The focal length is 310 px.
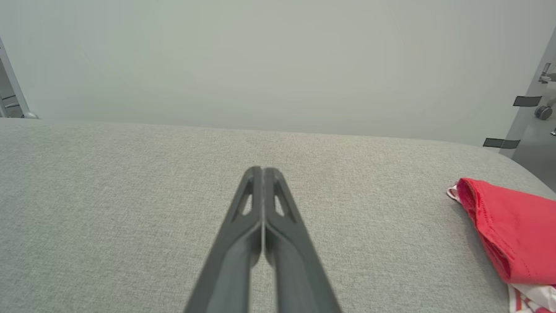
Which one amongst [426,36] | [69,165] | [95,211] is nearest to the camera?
[95,211]

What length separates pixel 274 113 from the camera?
69.9 centimetres

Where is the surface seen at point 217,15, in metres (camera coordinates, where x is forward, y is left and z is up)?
(0.596, 0.124, 0.285)

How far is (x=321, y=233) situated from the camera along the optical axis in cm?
29.9

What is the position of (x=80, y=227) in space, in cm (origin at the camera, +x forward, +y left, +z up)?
(28.0, 19.3, -6.9)

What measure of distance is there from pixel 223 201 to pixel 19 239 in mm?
197

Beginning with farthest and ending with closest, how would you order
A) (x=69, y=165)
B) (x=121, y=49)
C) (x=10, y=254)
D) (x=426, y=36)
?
(x=121, y=49), (x=426, y=36), (x=69, y=165), (x=10, y=254)

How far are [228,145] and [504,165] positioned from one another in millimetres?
407

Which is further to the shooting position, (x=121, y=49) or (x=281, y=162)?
(x=121, y=49)

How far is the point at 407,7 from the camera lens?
0.550 m

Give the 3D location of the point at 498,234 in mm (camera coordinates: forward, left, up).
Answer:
(278, -191, -68)

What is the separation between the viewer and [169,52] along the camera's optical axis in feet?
2.139

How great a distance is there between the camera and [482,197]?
31.2 cm

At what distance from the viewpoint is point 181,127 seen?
19.79 inches

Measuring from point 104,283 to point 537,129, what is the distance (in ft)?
6.090

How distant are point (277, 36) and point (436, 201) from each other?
42.2 cm

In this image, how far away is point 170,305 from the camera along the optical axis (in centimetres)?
22.6

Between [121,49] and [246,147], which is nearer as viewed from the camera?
[246,147]

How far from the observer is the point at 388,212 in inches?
13.11

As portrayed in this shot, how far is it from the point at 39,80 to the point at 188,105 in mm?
426

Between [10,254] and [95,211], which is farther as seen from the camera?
[95,211]

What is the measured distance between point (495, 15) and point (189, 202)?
1.958 feet

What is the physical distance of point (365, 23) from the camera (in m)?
0.573
